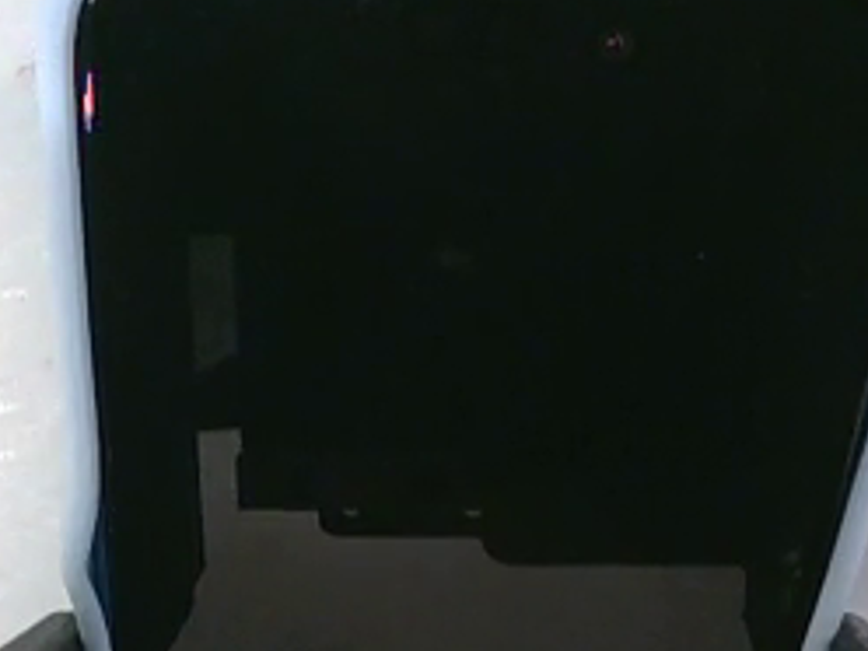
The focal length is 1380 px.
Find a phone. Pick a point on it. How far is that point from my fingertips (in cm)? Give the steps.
Where the fingertips would meet: pixel (456, 639), depth: about 14.9 cm
Phone: pixel (509, 215), depth: about 11.1 cm
Forward = object depth - fingertip depth = 11.1 - 14.9 = -3.8 cm
Right of the fingertips: about 0.5 cm
Down from the fingertips: about -3.9 cm
Straight-line distance = sqrt(forward^2 + right^2 + down^2) = sqrt((-3.8)^2 + 0.5^2 + (-3.9)^2) = 5.5 cm
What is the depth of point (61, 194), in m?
0.11
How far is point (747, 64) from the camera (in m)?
0.10
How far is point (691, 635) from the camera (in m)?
0.13
